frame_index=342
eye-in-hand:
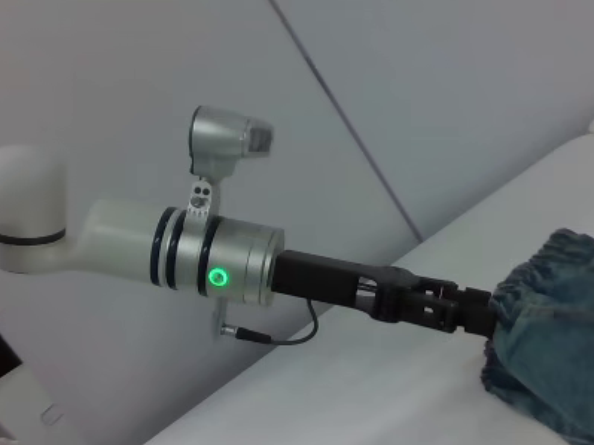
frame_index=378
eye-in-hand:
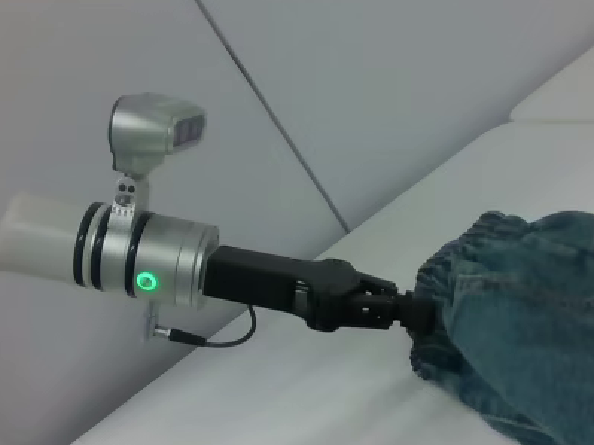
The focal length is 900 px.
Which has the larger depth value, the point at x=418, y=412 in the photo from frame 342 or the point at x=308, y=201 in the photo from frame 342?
the point at x=308, y=201 in the photo from frame 342
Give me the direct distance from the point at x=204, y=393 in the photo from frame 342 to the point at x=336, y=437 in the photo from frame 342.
0.251 m
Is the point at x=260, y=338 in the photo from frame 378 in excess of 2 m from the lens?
no
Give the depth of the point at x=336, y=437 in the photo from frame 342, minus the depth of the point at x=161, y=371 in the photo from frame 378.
-0.203 m
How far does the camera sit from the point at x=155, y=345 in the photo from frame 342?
0.835 m
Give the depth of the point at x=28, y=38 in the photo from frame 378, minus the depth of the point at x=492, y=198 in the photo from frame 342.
-0.137 m
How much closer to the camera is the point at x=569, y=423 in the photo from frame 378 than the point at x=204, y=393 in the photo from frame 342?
0.425 m
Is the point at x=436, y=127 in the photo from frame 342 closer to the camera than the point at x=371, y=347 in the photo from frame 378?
no
